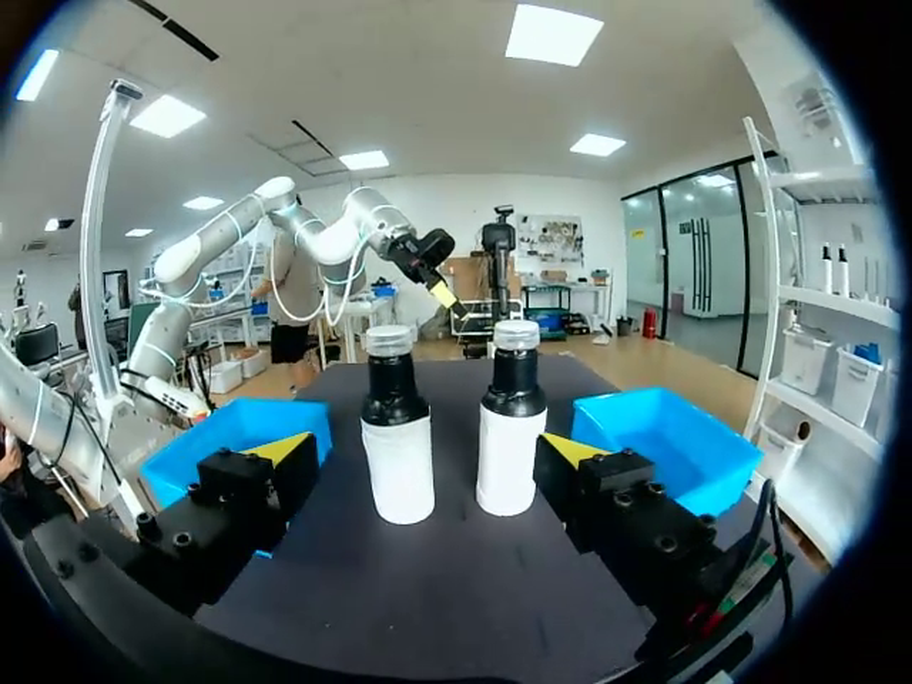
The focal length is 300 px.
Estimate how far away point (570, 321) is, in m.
4.242
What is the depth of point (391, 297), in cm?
332.7
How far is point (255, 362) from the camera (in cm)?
285.8
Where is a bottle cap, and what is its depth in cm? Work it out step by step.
Location: (515, 335)
Edges: (493, 335), (539, 335)
Apparent size = 539 - 493 = 46 px
Real size ≈ 3.8 cm
Depth = focal length · real size / apparent size = 300 · 3.8 / 46 = 24.8 cm
